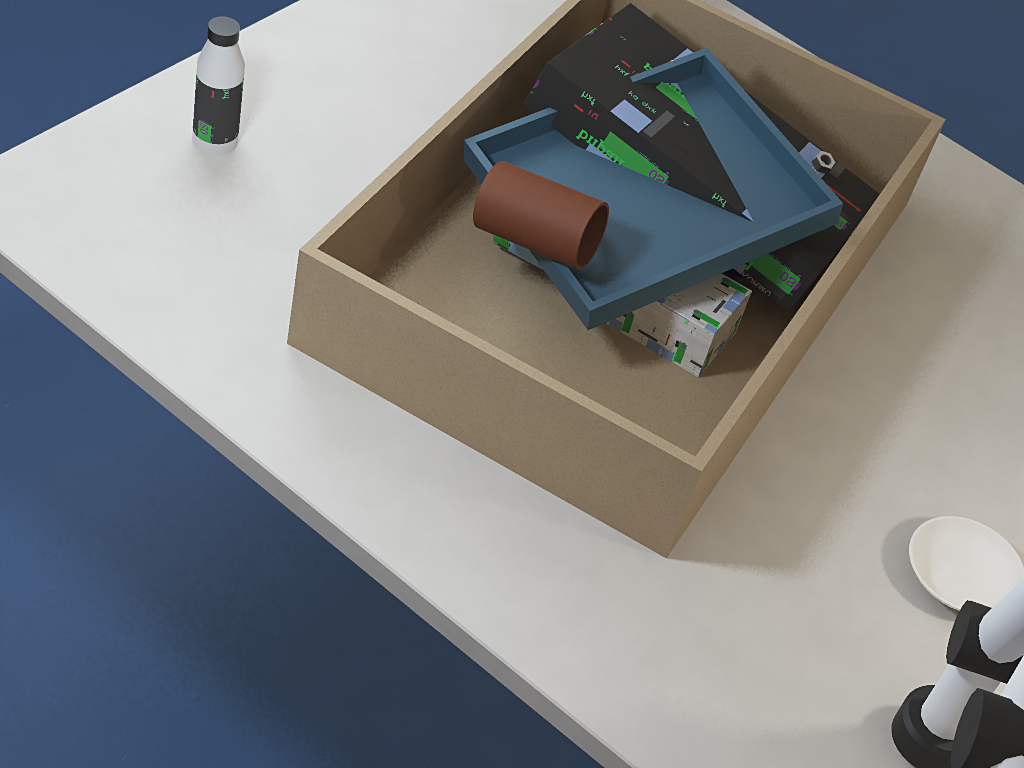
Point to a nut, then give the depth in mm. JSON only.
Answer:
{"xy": [825, 159], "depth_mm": 1860}

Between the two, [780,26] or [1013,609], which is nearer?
[1013,609]

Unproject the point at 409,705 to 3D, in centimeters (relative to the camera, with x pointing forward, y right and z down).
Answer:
(219.3, -12.4, 38.8)

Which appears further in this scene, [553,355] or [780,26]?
[780,26]

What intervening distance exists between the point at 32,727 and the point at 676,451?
958 mm

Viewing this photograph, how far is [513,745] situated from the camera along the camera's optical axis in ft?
7.157

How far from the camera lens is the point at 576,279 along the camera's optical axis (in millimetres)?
1655

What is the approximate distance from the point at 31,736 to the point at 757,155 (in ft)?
3.438

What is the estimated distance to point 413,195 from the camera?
1.745 m

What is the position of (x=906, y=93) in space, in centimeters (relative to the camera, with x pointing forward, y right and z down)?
(322.9, 70.1, -51.6)

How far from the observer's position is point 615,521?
62.44 inches

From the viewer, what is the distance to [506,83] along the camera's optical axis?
1.829 metres

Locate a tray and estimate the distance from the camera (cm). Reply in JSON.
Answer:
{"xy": [660, 217], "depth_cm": 173.7}

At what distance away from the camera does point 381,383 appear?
1.635m

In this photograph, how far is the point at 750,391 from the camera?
1.567m

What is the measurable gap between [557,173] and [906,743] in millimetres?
639

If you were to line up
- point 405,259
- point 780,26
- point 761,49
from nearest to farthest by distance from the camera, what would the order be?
point 405,259 → point 761,49 → point 780,26

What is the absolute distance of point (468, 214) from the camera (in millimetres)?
1829

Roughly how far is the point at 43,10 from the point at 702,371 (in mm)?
1647
